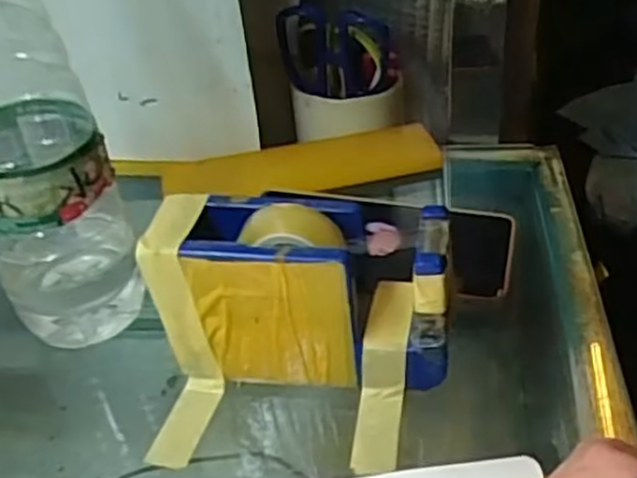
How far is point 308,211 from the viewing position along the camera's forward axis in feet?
1.089

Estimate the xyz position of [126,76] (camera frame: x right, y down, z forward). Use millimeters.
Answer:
(-125, -108, 507)

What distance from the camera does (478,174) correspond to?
51.9 centimetres

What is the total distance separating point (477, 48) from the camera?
0.677 metres

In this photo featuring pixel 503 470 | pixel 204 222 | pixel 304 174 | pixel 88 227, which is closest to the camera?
pixel 503 470

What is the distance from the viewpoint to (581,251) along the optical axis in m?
0.428

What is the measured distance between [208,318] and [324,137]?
0.777ft

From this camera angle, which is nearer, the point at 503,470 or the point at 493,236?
the point at 503,470

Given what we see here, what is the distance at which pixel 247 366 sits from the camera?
1.192 feet

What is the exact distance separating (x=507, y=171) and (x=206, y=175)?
211 millimetres

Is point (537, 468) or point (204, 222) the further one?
point (204, 222)

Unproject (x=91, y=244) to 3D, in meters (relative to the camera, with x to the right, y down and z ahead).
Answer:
(-0.121, 0.002, 0.423)

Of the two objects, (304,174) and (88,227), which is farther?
(304,174)

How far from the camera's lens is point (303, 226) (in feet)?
1.074

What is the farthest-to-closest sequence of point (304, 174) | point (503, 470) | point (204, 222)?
point (304, 174) → point (204, 222) → point (503, 470)

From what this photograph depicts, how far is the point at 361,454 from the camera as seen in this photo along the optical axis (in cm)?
33.4

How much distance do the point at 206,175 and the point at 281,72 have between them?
90 millimetres

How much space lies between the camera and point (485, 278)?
0.457m

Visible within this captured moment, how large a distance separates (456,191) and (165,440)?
27.3 cm

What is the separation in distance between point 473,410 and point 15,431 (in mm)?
338

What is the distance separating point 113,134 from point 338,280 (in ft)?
0.905

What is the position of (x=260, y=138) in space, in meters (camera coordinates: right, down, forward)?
(-0.040, -0.071, 0.529)

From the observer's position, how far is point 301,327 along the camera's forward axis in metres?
0.342
